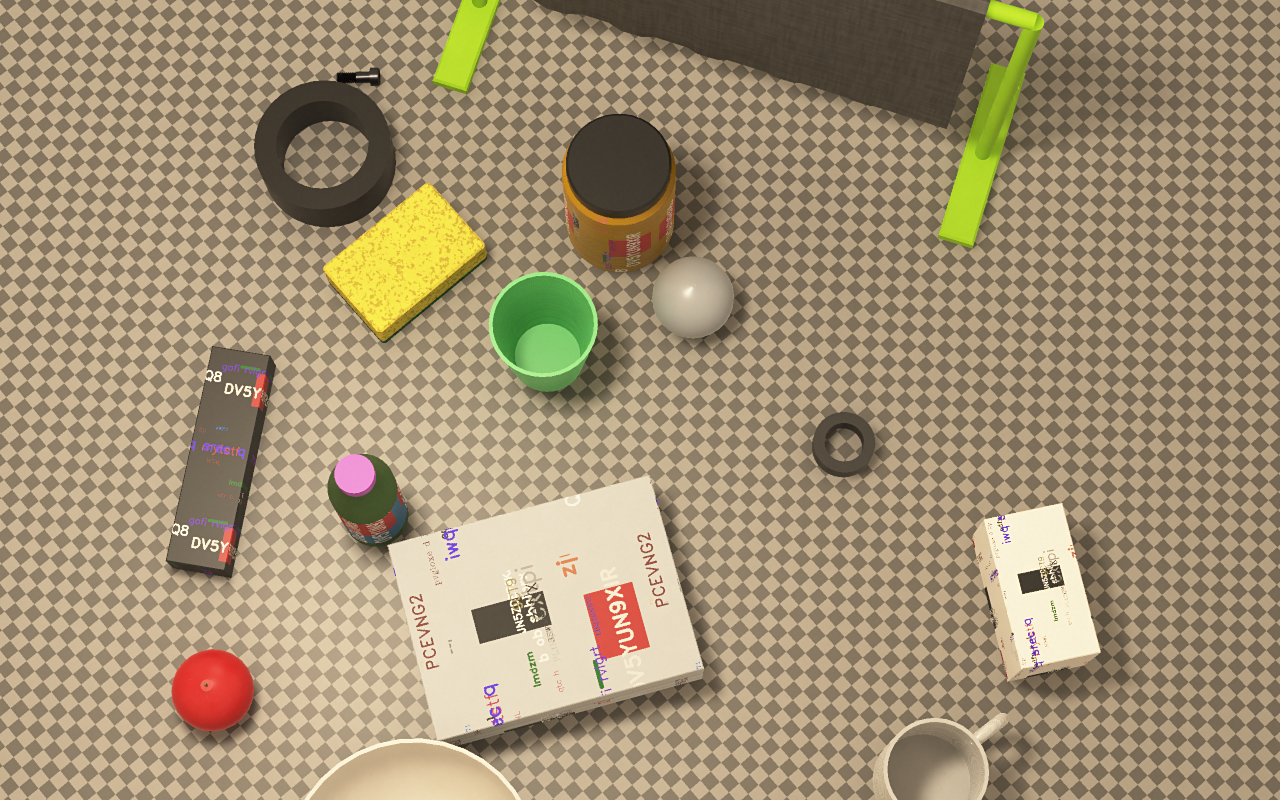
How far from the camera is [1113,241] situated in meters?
2.071

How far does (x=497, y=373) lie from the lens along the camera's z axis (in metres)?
2.043

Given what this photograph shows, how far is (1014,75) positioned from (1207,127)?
28.3cm

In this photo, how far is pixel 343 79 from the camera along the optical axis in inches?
82.41

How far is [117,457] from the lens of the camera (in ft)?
6.648

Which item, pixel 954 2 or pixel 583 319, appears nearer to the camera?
pixel 954 2

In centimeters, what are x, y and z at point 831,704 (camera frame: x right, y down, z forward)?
(15.2, 24.2, 197.8)

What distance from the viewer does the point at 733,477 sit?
202.3 cm

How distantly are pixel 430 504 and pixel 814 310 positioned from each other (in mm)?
355

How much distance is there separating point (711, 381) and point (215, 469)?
0.408 meters

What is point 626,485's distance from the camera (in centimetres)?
195.8

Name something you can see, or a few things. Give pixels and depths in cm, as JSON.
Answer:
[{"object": "ball", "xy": [693, 297], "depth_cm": 199.1}, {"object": "bottle", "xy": [368, 499], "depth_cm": 188.2}]

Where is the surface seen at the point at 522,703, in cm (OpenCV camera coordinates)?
(-9.1, 23.4, 191.7)

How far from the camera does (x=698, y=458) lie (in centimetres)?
202.6

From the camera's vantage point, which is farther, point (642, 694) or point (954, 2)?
point (642, 694)

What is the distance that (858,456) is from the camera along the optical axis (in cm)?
200.7

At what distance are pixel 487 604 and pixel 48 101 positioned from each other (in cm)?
58.5
